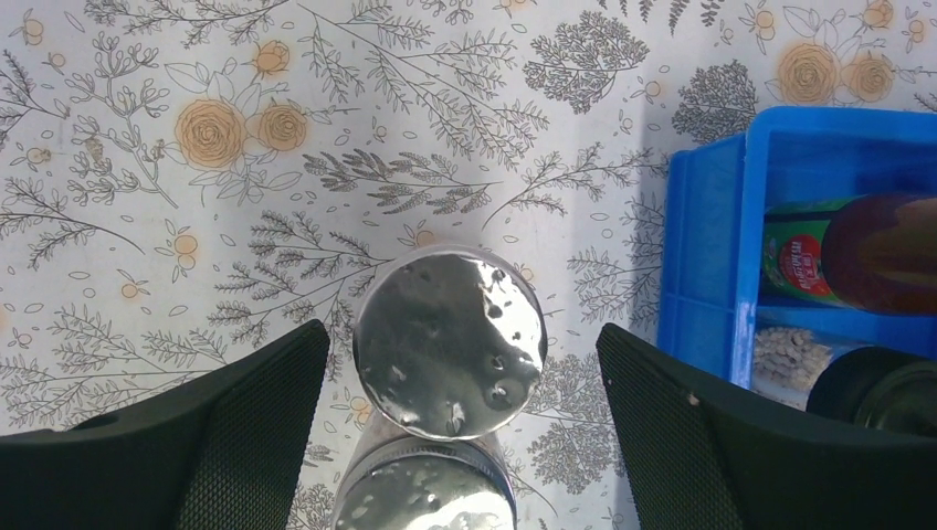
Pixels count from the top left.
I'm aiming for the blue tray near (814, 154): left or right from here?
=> right
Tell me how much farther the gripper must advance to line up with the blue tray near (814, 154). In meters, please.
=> 0.121
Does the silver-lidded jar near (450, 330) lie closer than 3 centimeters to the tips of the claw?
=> Yep.
